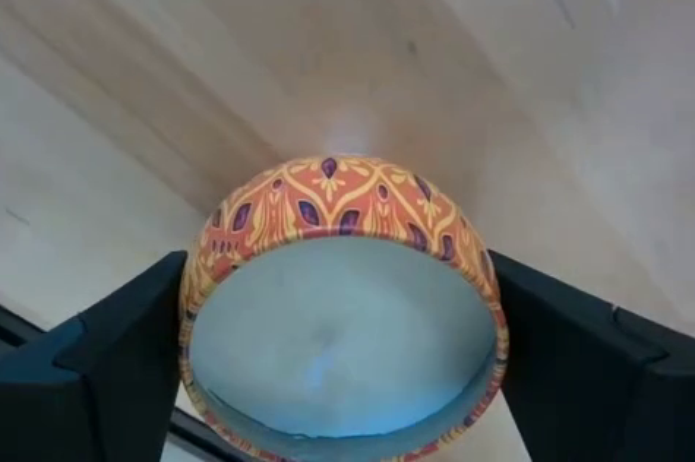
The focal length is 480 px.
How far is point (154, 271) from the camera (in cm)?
9.4
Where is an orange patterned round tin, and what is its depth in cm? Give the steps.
Pixel: (341, 300)
Opposite edges: (179, 309), (502, 309)
Apparent size = 502 − 179 = 323 px
Actual size ≈ 5.7 cm
Depth = focal length × actual size ÷ apparent size = 480 × 5.7 ÷ 323 = 8.5 cm
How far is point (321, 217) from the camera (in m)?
0.079
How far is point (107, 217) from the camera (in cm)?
12.1
